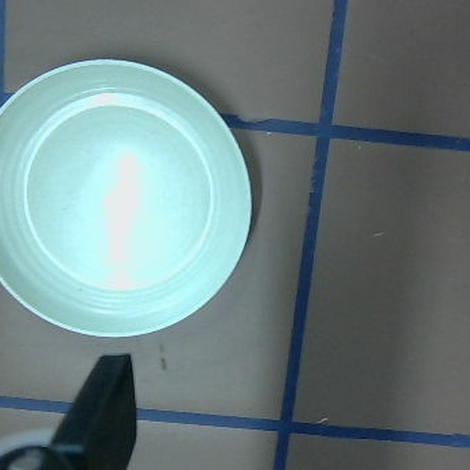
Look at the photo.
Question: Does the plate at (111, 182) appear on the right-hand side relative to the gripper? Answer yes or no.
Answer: No.

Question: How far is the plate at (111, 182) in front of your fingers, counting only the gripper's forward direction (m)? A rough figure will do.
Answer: Still 0.30 m.

